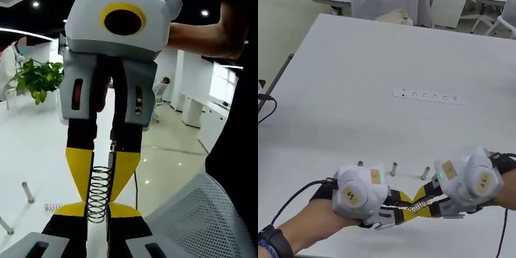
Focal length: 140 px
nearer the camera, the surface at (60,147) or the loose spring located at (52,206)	The loose spring located at (52,206).
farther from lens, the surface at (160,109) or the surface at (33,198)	The surface at (160,109).
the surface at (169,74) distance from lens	493 centimetres.
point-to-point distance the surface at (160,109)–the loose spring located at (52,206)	454 centimetres.
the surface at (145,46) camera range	9 centimetres.
